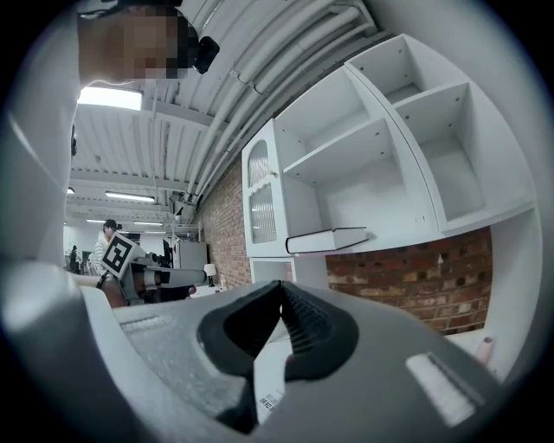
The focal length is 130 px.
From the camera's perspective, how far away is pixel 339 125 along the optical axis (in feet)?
1.84

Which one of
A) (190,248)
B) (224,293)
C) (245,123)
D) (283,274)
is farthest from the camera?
(190,248)

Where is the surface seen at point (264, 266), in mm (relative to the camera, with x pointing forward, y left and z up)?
(650, 77, -258)

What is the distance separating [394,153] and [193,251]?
2.68 meters

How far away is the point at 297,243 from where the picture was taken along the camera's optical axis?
376mm

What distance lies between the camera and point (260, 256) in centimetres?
54.8

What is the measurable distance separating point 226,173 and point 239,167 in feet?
1.44

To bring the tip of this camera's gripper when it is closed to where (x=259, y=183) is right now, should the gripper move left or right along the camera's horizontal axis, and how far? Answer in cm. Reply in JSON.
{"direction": "left", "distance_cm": 8.5}

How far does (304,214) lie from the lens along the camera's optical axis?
0.54 meters

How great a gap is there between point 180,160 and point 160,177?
2.642ft

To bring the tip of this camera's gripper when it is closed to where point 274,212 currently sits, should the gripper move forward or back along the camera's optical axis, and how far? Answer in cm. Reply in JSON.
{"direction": "forward", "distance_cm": 38.9}

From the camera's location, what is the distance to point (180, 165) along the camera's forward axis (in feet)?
6.76

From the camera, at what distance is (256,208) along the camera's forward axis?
607 mm

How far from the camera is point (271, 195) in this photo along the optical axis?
529mm

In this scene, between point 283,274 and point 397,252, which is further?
point 283,274

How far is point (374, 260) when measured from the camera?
48.1cm

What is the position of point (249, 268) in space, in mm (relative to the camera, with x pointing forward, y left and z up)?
(1197, 286, -506)

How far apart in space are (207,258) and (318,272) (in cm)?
230.2

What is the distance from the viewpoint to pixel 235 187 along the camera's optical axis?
5.026ft

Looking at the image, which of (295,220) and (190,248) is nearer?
(295,220)

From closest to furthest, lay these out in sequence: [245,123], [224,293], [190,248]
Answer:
1. [224,293]
2. [245,123]
3. [190,248]

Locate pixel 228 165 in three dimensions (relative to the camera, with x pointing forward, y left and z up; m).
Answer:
(1.816, 0.769, 0.763)

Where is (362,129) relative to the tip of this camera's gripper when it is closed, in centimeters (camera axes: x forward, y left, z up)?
(18.2, -23.8, 29.6)

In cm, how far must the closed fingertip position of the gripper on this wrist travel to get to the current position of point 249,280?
126.0

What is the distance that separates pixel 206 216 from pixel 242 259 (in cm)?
170.5

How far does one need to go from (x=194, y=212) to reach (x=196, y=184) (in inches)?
55.38

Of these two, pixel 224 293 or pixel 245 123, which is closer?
pixel 224 293
